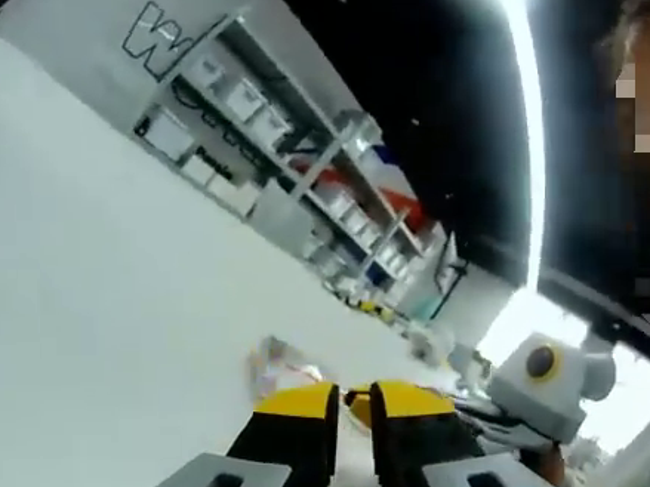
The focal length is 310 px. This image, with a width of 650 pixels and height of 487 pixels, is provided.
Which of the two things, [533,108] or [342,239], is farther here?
[342,239]

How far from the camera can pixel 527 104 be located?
5.634ft

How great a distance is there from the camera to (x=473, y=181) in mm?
3456

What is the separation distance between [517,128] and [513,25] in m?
1.23

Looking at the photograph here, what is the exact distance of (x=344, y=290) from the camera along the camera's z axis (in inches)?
46.51

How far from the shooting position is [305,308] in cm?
54.9

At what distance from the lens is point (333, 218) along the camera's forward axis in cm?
311.0

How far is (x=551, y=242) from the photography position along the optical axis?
3332mm

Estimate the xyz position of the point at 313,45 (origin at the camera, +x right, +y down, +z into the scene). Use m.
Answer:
(-0.167, -2.075, 2.834)

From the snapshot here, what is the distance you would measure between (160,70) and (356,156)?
204.7cm

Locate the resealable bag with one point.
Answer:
[277, 364]

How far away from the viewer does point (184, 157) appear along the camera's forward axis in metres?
2.37

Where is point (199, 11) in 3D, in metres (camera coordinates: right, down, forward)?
(-1.142, -1.987, 2.006)

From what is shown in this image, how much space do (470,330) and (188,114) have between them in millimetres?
5028

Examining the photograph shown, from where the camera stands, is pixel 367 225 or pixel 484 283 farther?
pixel 484 283

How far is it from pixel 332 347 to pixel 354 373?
0.208ft

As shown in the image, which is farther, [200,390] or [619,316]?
[619,316]

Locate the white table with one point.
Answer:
[37,335]

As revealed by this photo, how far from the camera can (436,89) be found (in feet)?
8.37
